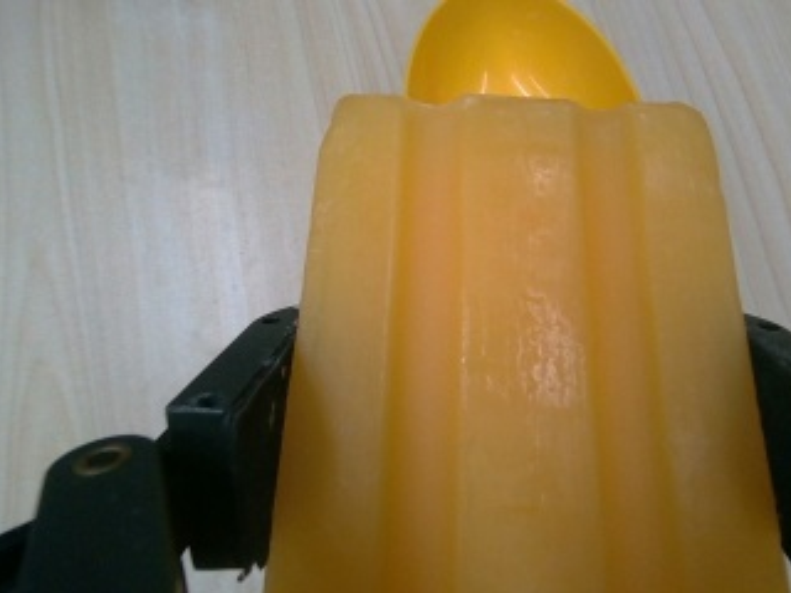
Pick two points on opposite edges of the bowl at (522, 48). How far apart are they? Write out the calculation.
True size ≈ 6.8 cm
Opposite edges: (414, 49), (617, 55)
Apparent size = √((617 − 414)² + (55 − 49)²) = 203 px
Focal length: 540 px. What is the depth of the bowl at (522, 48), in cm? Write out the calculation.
Depth = focal length × true size ÷ apparent size = 540 × 6.8 ÷ 203 = 18.1 cm
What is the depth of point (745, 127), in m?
0.23
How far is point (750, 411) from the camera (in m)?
0.08
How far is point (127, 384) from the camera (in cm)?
20.0
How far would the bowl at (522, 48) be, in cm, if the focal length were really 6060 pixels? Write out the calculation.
Depth = focal length × true size ÷ apparent size = 6060 × 6.8 ÷ 203 = 203.0 cm
